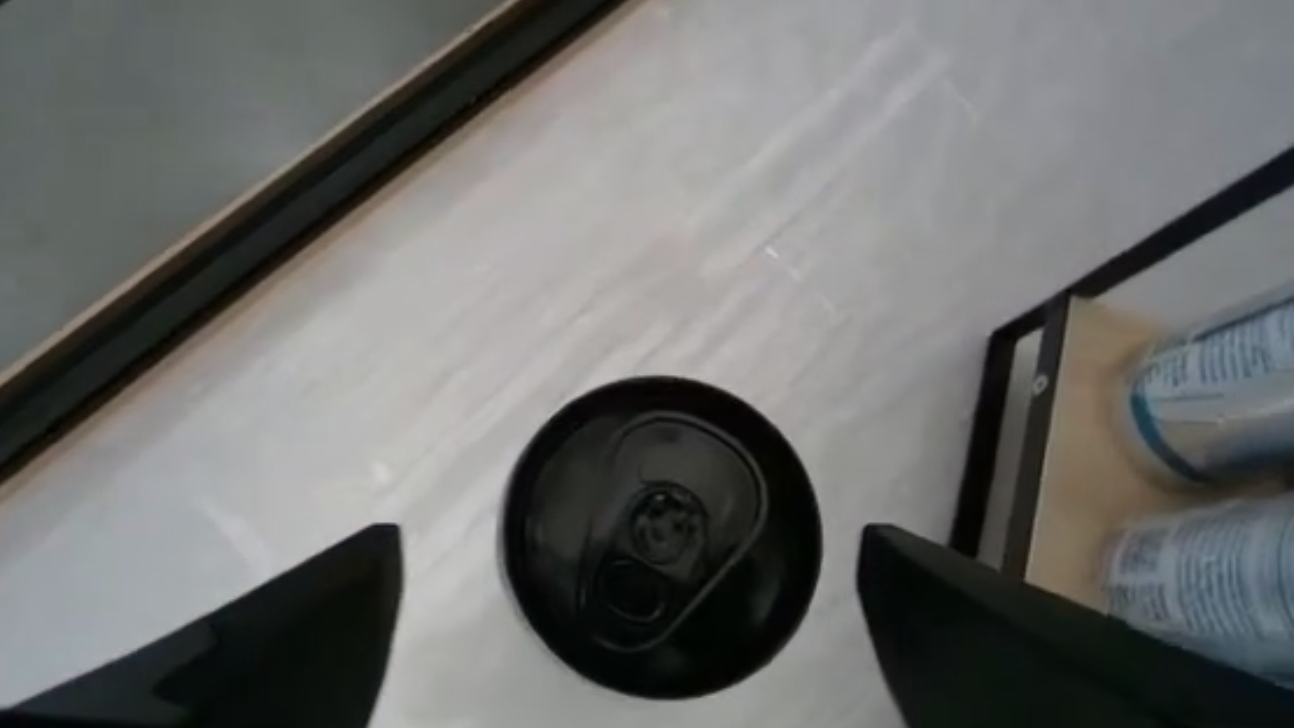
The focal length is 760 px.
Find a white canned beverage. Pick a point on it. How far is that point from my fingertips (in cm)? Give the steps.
Where the fingertips would meet: at (625, 554), depth ~ 11.0 cm
White canned beverage: at (1208, 414), depth ~ 21.1 cm
Forward = object depth - fingertip depth = 21.1 - 11.0 = 10.1 cm
Right of the fingertips ~ 17.5 cm
Down from the fingertips ~ -2.1 cm
Distance = sqrt(forward**2 + right**2 + down**2) = sqrt(10.1**2 + 17.5**2 + (-2.1)**2) = 20.3 cm
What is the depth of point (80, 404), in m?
0.28
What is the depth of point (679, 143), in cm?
32.1
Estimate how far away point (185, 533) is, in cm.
27.5
